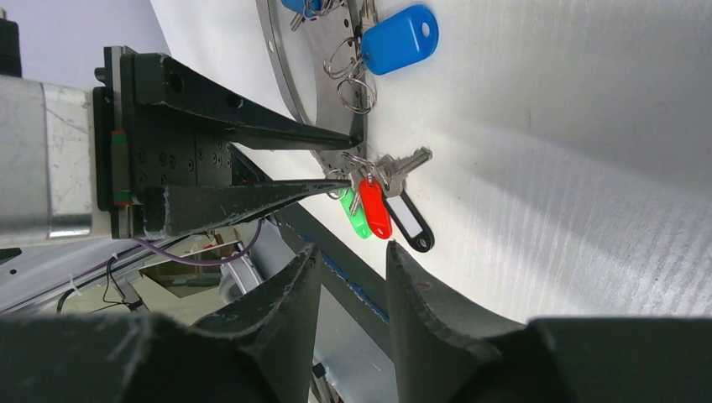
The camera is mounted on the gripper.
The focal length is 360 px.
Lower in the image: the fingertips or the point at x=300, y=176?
the fingertips

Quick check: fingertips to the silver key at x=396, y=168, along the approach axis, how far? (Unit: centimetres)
7.0

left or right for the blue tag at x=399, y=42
right

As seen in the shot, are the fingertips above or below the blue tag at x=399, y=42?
below

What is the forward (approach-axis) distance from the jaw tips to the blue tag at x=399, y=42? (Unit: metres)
0.075

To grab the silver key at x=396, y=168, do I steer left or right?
right

